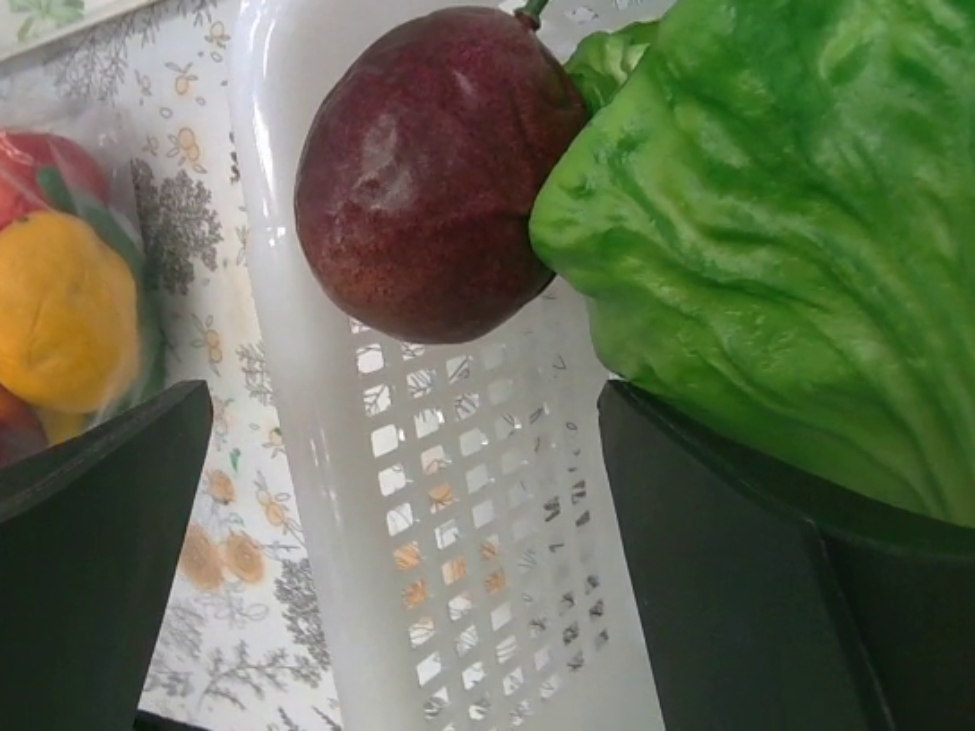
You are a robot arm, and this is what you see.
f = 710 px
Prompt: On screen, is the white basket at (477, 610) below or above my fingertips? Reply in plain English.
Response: In the frame, the white basket at (477, 610) is below the fingertips.

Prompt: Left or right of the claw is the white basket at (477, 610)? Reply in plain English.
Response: It's right for the white basket.

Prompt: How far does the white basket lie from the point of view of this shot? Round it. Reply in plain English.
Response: Close to 8 in.

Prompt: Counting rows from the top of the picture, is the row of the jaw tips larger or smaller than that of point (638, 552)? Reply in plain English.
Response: The row number is smaller for the jaw tips.

